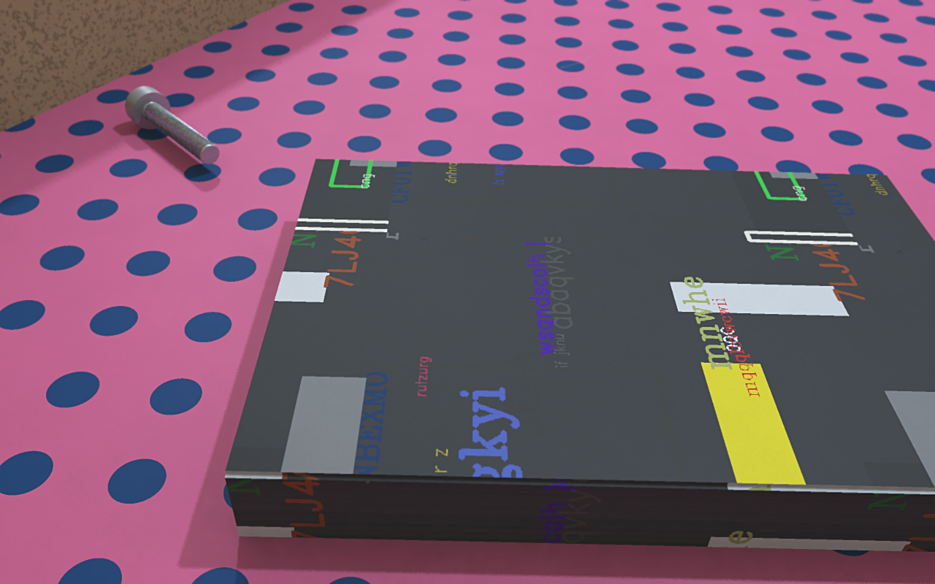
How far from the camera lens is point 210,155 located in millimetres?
303

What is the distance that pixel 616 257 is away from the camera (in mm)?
238

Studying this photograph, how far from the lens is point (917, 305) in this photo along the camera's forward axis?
0.23m

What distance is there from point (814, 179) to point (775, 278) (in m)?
0.06

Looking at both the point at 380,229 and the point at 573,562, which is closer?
the point at 573,562

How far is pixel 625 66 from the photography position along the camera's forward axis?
15.39 inches

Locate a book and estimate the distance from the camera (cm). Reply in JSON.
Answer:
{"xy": [596, 360], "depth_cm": 20.4}

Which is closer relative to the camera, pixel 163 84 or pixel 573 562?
pixel 573 562

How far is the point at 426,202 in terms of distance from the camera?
25.7 cm

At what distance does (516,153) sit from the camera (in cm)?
32.5

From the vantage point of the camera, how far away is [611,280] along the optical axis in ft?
0.75

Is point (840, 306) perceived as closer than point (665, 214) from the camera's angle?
Yes

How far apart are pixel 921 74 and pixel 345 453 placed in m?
0.35

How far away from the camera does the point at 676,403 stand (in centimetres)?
19.4

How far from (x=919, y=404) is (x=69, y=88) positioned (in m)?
0.33

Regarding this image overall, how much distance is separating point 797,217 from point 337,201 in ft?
0.46

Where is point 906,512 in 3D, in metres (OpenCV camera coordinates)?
(0.095, 0.048, 0.181)

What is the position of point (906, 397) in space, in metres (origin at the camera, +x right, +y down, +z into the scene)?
(0.104, 0.025, 0.198)
